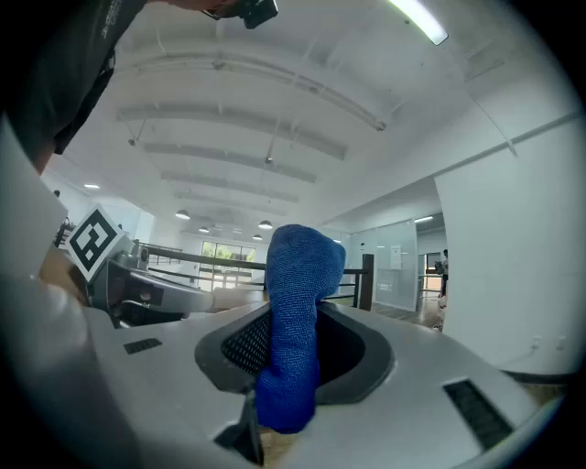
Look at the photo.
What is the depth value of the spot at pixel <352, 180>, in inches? 104.3 in.
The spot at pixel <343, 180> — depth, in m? 2.919 m.
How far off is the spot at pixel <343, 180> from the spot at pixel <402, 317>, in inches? 127.3 in.
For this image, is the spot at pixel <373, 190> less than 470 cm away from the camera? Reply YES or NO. YES.
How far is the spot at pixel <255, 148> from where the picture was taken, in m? 3.085 m.
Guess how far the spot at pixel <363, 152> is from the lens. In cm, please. 238.9 cm.
